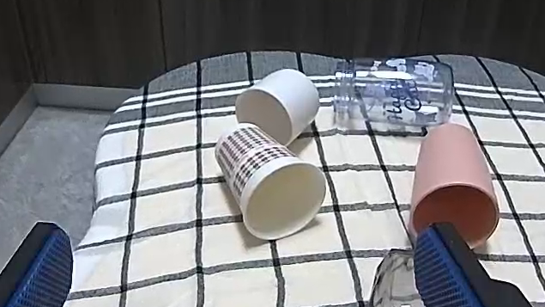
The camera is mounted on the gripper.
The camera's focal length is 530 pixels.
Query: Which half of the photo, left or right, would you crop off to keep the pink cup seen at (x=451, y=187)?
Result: left
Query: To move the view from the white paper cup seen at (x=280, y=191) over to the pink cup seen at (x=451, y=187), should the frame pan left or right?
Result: right
